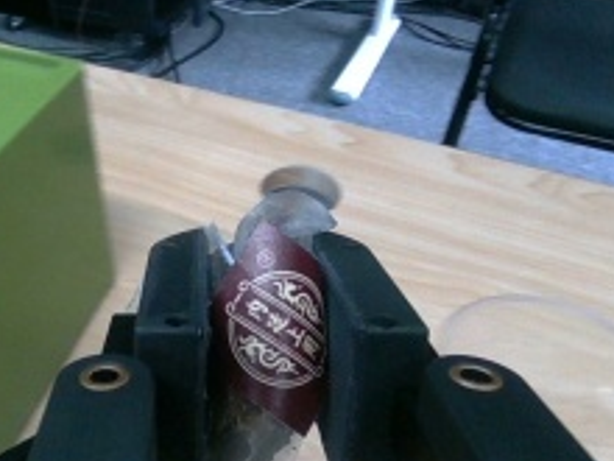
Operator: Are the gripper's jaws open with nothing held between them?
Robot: No, they hold an object.
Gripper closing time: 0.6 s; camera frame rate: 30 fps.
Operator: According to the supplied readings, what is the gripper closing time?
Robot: The gripper closing time is 0.6 s.
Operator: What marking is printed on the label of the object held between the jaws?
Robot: A pale circular emblem with characters
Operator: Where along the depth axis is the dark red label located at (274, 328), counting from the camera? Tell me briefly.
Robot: Somewhere near 8.5 cm.
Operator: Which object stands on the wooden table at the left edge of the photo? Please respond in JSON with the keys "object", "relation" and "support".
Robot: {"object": "green box", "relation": "on", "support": "wooden table"}
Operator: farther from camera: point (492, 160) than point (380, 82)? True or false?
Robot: False.
